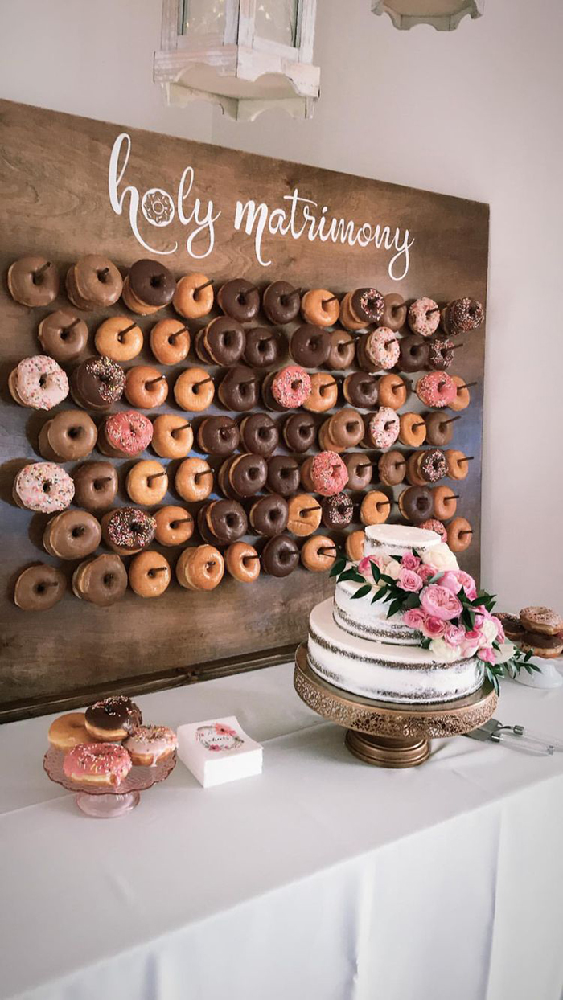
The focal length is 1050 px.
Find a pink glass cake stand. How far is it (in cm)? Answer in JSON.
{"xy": [105, 794], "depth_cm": 140.6}
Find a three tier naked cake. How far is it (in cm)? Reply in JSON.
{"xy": [393, 638], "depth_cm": 152.9}
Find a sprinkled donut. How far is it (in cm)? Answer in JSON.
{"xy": [38, 383], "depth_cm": 165.2}
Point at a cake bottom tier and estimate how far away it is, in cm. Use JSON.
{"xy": [385, 666], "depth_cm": 150.9}
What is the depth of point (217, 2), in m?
1.226
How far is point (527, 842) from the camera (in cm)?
154.9
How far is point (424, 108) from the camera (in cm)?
225.3
